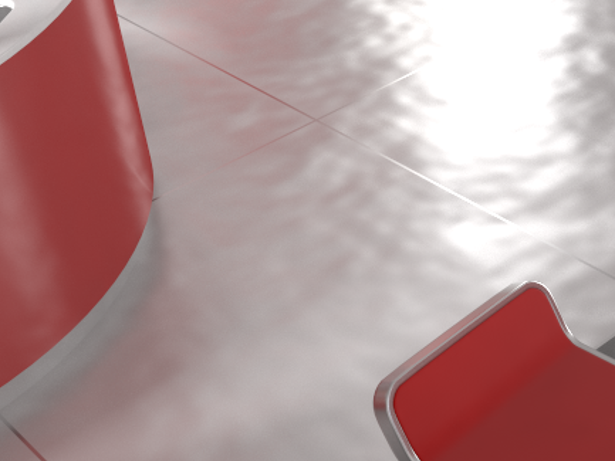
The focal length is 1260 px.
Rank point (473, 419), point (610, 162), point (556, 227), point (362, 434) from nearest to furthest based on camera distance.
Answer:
1. point (473, 419)
2. point (362, 434)
3. point (556, 227)
4. point (610, 162)

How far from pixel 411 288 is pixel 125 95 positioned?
0.98 m

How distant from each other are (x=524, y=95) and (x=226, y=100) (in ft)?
3.48

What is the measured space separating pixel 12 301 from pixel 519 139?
5.78 feet

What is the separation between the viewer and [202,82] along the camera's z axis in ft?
15.4

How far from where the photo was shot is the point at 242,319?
3505 mm

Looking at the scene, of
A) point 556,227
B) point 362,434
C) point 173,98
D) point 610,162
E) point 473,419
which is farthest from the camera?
point 173,98

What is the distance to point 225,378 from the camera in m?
3.31

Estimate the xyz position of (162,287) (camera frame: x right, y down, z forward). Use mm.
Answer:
(-415, 166, 3676)

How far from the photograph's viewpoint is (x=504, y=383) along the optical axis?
6.69 feet

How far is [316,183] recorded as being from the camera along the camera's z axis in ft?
13.3

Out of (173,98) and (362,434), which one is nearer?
(362,434)

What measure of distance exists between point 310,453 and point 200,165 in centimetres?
144

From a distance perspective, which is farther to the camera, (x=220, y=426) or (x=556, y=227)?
(x=556, y=227)

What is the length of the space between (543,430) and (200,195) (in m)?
2.26

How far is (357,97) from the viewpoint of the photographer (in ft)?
14.7

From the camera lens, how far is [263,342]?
341 centimetres

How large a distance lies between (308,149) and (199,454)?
143 cm

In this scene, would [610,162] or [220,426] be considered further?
[610,162]

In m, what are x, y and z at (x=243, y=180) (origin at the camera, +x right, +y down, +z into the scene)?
(-0.20, -0.16, 4.10)

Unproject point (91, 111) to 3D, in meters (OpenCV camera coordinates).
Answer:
(-0.56, -0.31, 3.38)

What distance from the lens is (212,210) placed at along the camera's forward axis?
3.98m

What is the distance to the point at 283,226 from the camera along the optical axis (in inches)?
152
